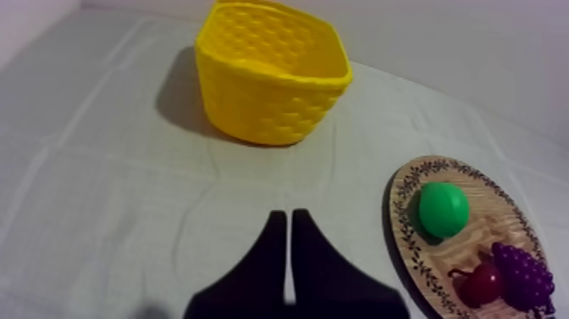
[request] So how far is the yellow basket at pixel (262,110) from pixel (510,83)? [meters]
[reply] 0.727 m.
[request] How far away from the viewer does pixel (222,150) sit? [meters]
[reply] 0.398 m.
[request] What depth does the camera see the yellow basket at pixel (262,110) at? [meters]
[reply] 0.366 m.
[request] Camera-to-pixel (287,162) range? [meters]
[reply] 0.415 m.
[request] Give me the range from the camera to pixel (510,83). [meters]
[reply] 0.701 m.
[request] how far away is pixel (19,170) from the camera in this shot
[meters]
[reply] 0.282 m.
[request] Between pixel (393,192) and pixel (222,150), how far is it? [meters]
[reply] 0.225 m.
